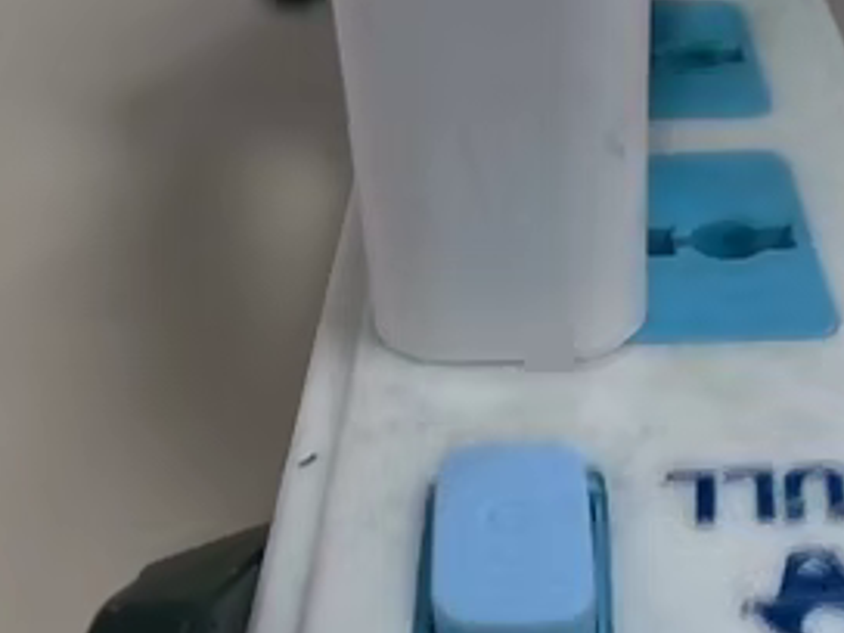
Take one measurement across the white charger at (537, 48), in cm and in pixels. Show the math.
Physical size ≈ 2.1 cm
Endpoints: (339, 48), (650, 48)
Size in pixels = 650 − 339 = 311 px
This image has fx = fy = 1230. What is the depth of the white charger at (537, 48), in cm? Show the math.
Distance from the camera = focal length × physical size / size in pixels = 1230 × 2.1 / 311 = 8.3 cm
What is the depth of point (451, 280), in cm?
9.2
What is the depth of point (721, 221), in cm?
11.0
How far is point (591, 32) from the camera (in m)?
0.080
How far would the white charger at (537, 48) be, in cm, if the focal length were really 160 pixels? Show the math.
Distance from the camera = focal length × physical size / size in pixels = 160 × 2.1 / 311 = 1.1 cm
